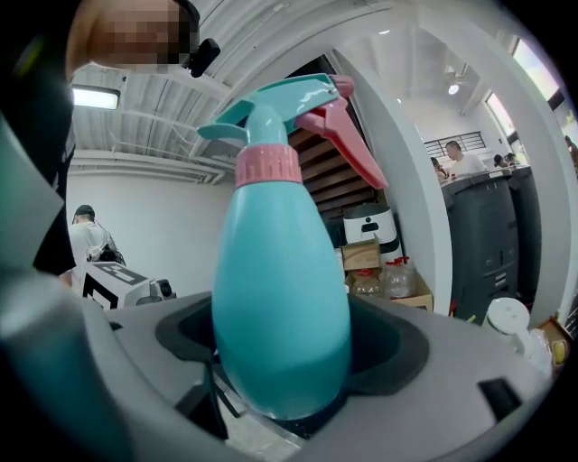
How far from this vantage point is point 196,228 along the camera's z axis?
6.797ft

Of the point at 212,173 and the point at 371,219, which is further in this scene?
the point at 212,173

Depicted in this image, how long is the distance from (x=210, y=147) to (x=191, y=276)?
2.03 meters

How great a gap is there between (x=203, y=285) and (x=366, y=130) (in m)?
3.41

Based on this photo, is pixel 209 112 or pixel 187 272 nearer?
pixel 209 112

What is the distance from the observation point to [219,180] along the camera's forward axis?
2.56 meters

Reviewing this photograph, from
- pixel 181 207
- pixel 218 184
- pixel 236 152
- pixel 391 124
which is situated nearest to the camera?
pixel 391 124

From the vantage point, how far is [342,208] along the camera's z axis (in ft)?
7.75

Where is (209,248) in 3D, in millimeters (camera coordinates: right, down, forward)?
(-1397, 357, 2200)

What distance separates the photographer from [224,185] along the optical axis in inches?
103.64

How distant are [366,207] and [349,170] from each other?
0.91m

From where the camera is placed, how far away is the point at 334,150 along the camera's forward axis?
158.0 cm

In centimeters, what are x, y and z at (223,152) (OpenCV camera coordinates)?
(-110.5, -127.7, 199.9)

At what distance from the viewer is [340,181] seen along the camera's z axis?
1.95m

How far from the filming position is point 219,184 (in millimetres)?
2534

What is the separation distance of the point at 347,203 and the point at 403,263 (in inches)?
63.97

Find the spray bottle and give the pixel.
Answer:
(280,298)

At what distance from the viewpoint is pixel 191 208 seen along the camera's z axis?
205.6cm
